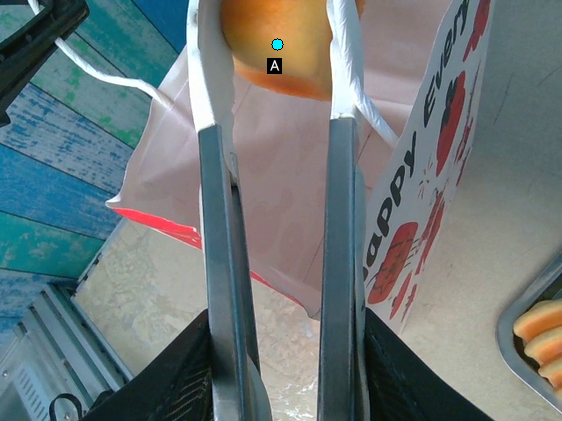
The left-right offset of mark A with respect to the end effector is 0.4 cm left.
